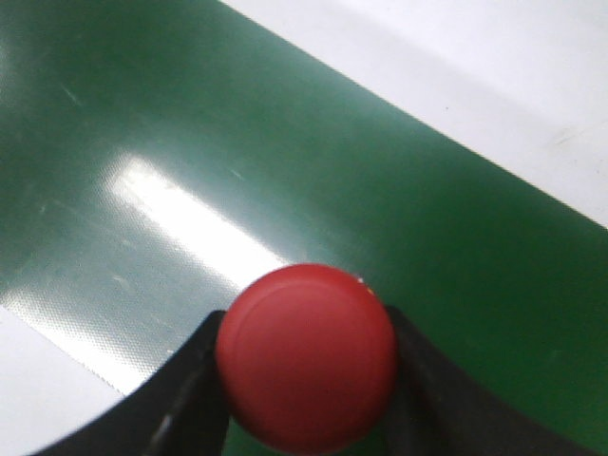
(1) in the picture how much farther away the point at column 44, row 432 is than the point at column 165, row 393
[centimeters]
Solution: 15.7
(2) From the viewpoint of this shot, is the point at column 139, row 105 under 30 centimetres away?
Solution: yes
(3) What's the camera's distance to the point at column 373, row 270 in centimeters?
Solution: 17.9
(4) Please tell me the depth of the point at column 238, row 240 as seen from the camera. [centimeters]
Solution: 18.2
(5) Any idea how far the point at column 23, row 252 is from the point at column 373, row 270 in centimeters?
Solution: 13.6
(6) At what distance from the camera does the point at column 297, row 241 appear in centimeters?
Solution: 18.1
(7) For this image, determine the depth of the point at column 23, row 252. [centimeters]
Solution: 18.3
